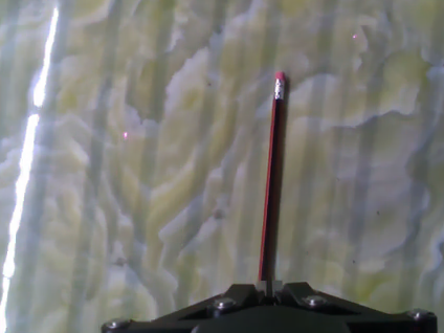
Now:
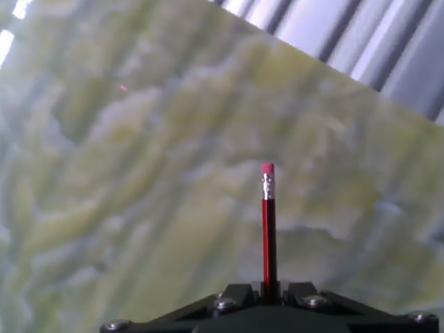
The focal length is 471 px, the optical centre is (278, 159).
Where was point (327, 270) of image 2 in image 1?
[410, 144]
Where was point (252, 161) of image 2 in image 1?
[310, 78]
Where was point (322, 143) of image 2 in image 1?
[362, 40]
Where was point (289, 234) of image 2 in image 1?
[365, 126]
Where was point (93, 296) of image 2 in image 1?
[220, 243]
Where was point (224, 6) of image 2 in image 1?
out of view
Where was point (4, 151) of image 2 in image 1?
[98, 152]
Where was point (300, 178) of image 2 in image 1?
[355, 76]
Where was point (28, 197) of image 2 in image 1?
[134, 182]
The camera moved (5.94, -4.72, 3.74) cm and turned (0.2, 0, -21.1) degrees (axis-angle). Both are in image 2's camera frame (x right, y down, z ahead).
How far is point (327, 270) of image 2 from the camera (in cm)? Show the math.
In image 1: (410, 144)
Lens distortion: small
Without the rotation = (410, 144) rotated by (-0.2, 0, 21.1) degrees = (406, 194)
Shift in x = 406 - 327 = 79 px
Pixels from centre = 406 - 278 = 128 px
Depth = (focal length × move right - pixels from centre × move ahead) / shift = (471 × 5.94 - 128 × 3.74) / 79 = (2797.74 - 478.72) / 79 = 2319.02 / 79 = 29.4 cm
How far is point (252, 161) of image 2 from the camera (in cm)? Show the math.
In image 1: (310, 78)
Lens distortion: small
Without the rotation = (310, 78) rotated by (-0.2, 0, 21.1) degrees = (337, 97)
Shift in x = 337 - 252 = 85 px
Pixels from centre = 337 - 278 = 59 px
Depth = (focal length × move right - pixels from centre × move ahead) / shift = (471 × 5.94 - 59 × 3.74) / 85 = (2797.74 - 220.66) / 85 = 2577.08 / 85 = 30.3 cm
